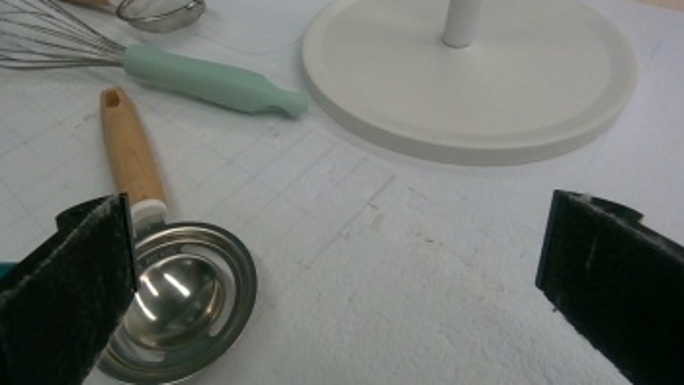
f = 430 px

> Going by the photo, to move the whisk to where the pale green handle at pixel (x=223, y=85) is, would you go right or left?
right
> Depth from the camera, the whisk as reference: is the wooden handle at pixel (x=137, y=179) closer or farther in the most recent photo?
closer
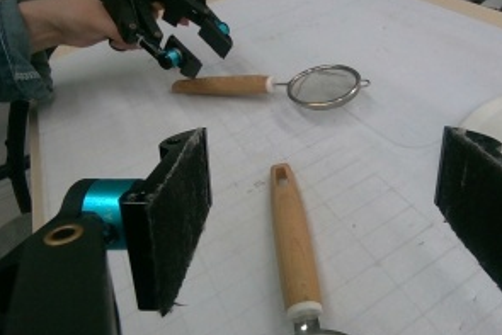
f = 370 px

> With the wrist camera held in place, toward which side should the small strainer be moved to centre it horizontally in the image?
left
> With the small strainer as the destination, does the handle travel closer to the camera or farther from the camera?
farther
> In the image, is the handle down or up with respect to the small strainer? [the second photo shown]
down
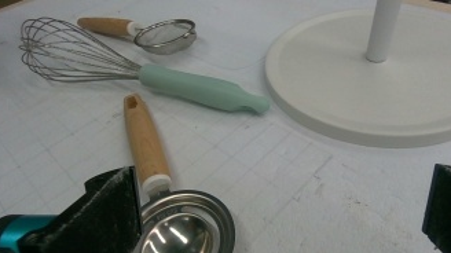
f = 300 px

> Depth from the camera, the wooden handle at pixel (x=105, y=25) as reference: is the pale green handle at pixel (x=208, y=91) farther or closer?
closer
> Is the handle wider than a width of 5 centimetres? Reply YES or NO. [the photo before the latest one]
NO.
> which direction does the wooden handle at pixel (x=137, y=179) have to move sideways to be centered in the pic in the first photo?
right
